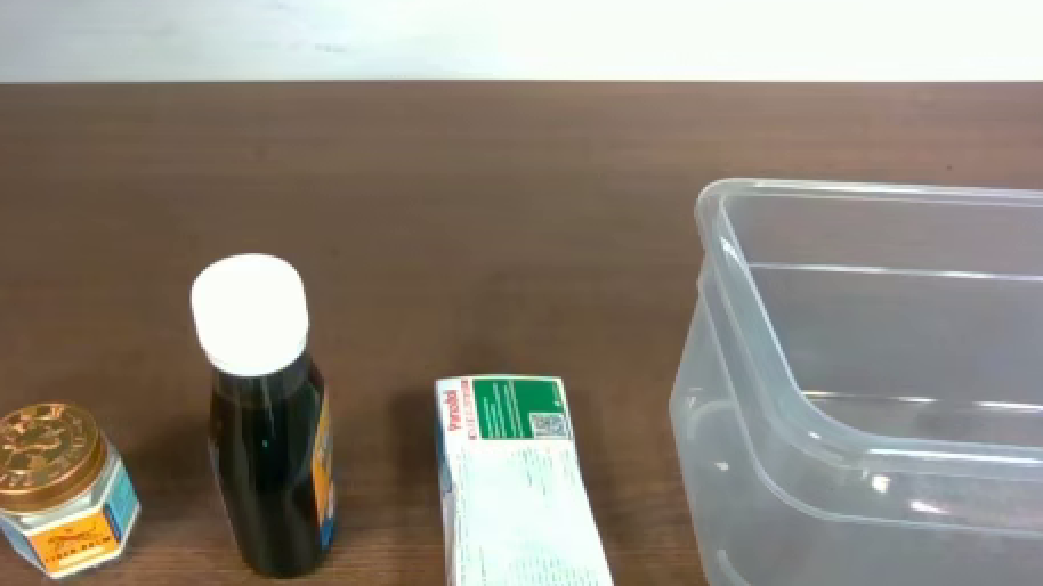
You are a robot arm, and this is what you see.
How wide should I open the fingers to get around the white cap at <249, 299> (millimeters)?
29
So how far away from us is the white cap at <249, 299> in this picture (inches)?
7.7
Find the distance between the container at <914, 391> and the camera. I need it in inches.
12.7
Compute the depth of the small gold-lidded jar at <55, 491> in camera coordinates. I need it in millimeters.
229
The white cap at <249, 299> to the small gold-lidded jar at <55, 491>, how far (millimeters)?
94
